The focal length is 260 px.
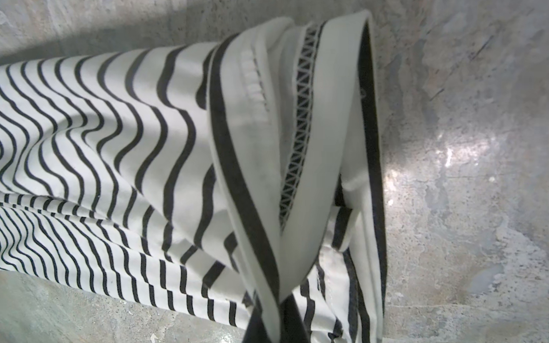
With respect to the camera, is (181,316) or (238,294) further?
(181,316)

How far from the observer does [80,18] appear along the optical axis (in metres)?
0.132

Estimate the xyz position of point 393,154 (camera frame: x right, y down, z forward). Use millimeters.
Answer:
(51, -7, 110)

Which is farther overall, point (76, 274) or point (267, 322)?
point (76, 274)

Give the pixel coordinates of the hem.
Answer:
(293, 169)

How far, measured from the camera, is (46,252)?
251 mm

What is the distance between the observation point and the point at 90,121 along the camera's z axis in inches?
6.02

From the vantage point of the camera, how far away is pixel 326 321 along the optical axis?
0.525ft

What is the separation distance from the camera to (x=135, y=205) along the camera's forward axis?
0.549ft

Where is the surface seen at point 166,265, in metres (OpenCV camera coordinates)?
(-0.079, 0.064, 0.193)

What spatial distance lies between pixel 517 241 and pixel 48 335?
0.534 metres

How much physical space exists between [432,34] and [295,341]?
0.330 feet

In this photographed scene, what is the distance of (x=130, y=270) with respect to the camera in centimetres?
21.5

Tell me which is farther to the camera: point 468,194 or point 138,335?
point 138,335

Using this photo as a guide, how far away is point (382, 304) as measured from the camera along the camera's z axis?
0.143m

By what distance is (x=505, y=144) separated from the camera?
3.75 inches

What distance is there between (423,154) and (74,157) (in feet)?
0.653

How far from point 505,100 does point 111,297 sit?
0.323 m
